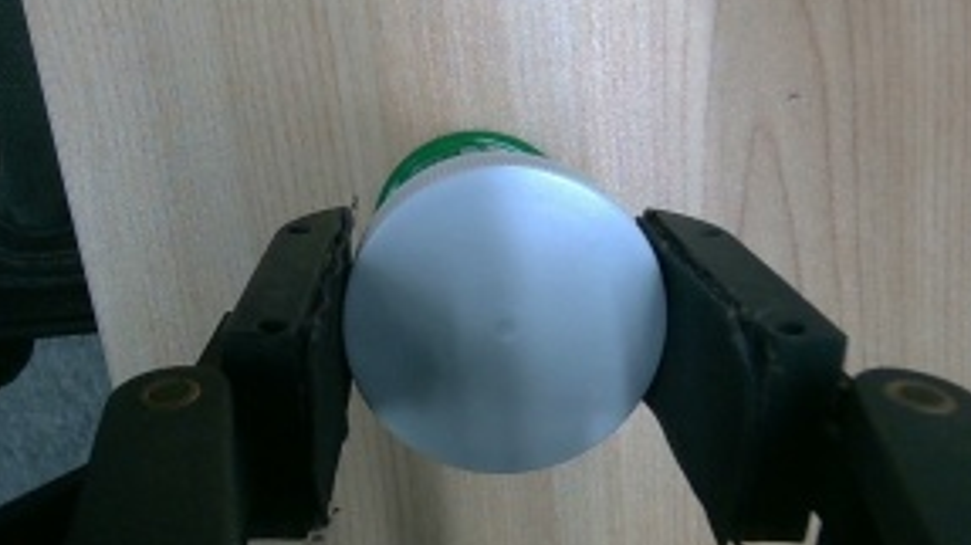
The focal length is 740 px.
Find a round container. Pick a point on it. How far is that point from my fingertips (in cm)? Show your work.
Where the fingertips would meet: at (490, 262), depth ≈ 11.2 cm
Round container: at (505, 302), depth ≈ 8.6 cm
Ahead = object depth − fingertip depth = 8.6 − 11.2 = -2.6 cm
Right of the fingertips ≈ 0.0 cm
Down from the fingertips ≈ 0.3 cm
Distance = √(ahead² + right² + down²) = √((-2.6)² + 0.0² + 0.3²) = 2.6 cm
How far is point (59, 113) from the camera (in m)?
0.140
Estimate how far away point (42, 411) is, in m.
0.780
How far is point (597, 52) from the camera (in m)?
0.137
